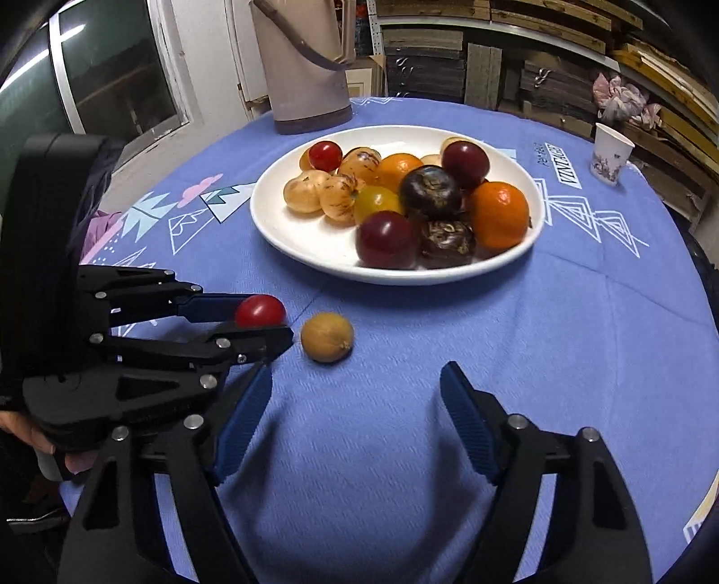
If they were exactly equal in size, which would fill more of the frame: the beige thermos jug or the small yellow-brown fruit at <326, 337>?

the small yellow-brown fruit

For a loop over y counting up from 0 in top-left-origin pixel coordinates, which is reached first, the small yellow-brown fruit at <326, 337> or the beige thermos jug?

the beige thermos jug

